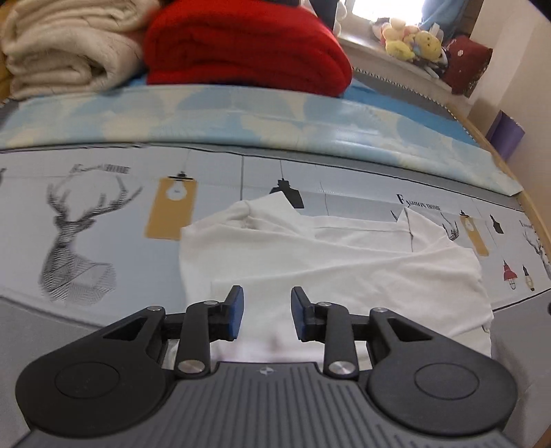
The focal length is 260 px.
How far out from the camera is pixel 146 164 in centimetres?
38.6

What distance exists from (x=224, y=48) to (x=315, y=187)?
431mm

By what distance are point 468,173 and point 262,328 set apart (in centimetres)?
76.2

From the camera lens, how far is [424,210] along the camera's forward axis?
45.5cm

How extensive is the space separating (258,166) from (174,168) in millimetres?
144

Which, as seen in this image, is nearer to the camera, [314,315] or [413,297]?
[314,315]

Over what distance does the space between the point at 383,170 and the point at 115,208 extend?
20.13 inches

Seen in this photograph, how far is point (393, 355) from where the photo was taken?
0.062 metres

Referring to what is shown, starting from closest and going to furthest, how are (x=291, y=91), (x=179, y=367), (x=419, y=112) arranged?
(x=179, y=367) → (x=291, y=91) → (x=419, y=112)

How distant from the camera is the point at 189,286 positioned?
0.930 ft

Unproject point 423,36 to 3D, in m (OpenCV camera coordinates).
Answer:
(0.796, -1.015, 0.856)

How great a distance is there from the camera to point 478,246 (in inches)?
17.00

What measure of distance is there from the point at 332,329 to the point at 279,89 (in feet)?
2.249

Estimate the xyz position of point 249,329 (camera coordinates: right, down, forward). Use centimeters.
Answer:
(-2.2, 10.6, 26.4)

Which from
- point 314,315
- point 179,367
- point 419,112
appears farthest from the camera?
point 419,112

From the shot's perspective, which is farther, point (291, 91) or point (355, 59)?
point (355, 59)

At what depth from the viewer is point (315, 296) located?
29.5 cm

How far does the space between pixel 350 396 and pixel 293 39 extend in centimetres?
66.8

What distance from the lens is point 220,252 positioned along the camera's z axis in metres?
0.317

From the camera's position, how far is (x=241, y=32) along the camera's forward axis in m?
0.473

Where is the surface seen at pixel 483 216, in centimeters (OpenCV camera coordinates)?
(56.8, -4.1, 51.1)

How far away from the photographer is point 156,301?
0.866ft
